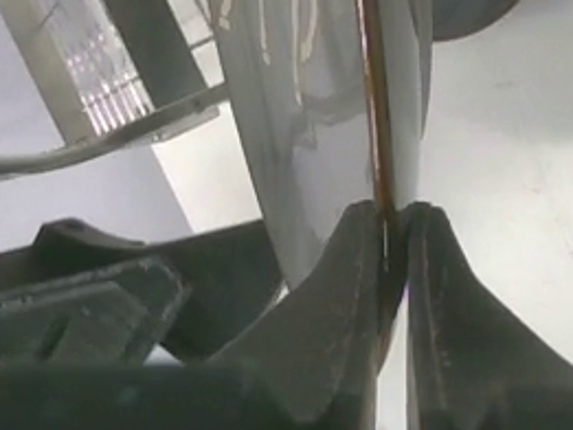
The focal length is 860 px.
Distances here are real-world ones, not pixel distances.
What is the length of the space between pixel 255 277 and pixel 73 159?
0.120 metres

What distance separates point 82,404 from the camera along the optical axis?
0.114 ft

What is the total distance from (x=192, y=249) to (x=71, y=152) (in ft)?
0.317

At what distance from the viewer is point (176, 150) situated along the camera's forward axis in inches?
31.48

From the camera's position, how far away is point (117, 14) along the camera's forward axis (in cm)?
42.2

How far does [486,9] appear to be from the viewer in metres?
0.242

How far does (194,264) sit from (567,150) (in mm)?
147

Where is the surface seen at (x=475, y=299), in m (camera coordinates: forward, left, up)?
(0.096, -0.021, -0.009)

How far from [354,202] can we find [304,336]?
0.056 m

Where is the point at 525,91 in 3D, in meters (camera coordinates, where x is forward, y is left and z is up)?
(0.291, -0.084, 0.043)

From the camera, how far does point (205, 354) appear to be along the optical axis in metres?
0.345

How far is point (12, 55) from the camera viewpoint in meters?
0.854

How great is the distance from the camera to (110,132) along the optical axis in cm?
41.0

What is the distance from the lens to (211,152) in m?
0.690

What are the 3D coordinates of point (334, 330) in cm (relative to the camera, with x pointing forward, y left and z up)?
(8.9, -0.5, -1.2)

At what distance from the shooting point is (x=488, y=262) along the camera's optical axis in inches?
14.83

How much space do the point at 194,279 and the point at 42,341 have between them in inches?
3.83
